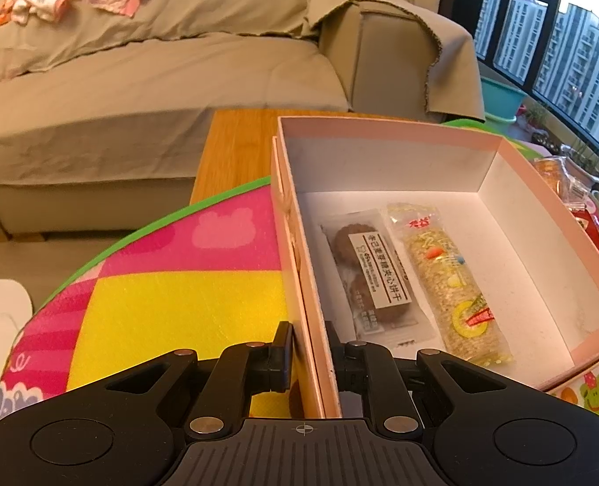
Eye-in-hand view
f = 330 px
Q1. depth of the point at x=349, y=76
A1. 63 cm.

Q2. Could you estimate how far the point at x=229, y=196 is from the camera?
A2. 26 cm.

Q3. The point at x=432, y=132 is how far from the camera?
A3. 23 cm.

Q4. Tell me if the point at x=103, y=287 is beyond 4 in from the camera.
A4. Yep.

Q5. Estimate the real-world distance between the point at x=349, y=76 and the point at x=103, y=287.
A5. 62 cm.

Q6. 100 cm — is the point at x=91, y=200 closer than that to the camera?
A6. Yep.

